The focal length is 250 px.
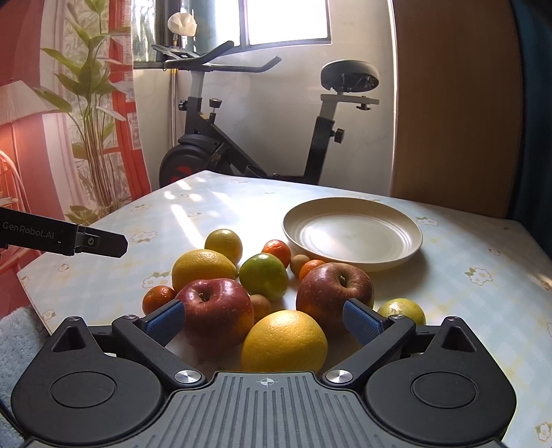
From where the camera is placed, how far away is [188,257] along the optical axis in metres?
0.24

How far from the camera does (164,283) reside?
0.29 metres

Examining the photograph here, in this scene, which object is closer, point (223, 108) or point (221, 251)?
point (221, 251)

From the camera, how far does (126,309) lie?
24.7 centimetres

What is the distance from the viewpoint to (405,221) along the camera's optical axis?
13.64 inches

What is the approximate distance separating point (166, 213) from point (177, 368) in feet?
1.49

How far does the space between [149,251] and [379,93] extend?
3.493 ft

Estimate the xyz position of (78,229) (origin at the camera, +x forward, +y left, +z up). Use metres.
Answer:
(0.137, 0.122, 0.008)

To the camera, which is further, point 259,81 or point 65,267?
point 259,81

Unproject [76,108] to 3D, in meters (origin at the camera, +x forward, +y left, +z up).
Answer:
(0.570, 0.600, 0.426)

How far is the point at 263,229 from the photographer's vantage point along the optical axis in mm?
394

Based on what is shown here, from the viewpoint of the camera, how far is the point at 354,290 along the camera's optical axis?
18.6 centimetres

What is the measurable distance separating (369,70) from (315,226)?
23.32 inches

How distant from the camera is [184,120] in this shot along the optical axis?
1314mm

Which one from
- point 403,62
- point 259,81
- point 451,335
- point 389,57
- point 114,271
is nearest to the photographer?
point 451,335

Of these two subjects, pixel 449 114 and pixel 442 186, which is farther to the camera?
pixel 442 186

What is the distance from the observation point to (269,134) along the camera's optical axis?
120.5 cm

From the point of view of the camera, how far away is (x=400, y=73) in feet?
1.30

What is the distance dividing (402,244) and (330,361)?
0.690ft

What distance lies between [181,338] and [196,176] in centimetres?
56.7

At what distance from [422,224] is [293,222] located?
229mm

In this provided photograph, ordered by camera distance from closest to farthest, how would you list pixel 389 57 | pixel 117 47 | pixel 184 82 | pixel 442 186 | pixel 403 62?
pixel 403 62
pixel 442 186
pixel 117 47
pixel 389 57
pixel 184 82

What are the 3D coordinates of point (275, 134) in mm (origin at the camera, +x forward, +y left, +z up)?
(1190, -53, 528)
